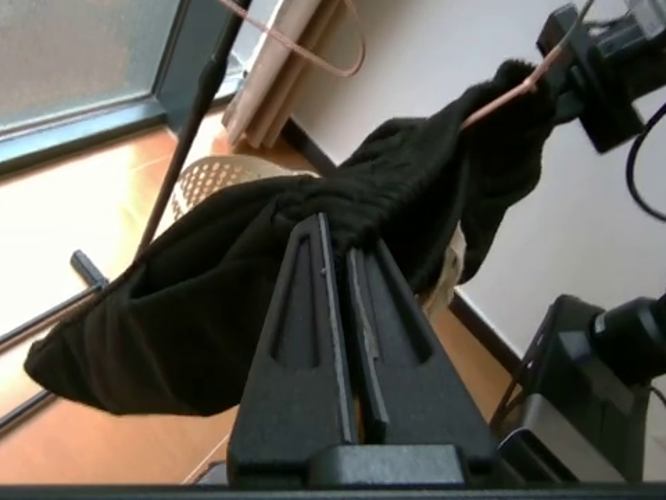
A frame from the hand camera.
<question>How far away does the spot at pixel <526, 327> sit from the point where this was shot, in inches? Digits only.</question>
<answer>64</answer>
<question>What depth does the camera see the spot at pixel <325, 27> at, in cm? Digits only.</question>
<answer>134</answer>
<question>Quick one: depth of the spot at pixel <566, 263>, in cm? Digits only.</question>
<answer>147</answer>
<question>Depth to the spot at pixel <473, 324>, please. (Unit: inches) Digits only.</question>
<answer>69</answer>
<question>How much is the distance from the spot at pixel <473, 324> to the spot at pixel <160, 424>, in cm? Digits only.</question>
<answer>118</answer>
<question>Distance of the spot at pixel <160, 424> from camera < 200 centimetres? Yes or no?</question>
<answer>Yes</answer>
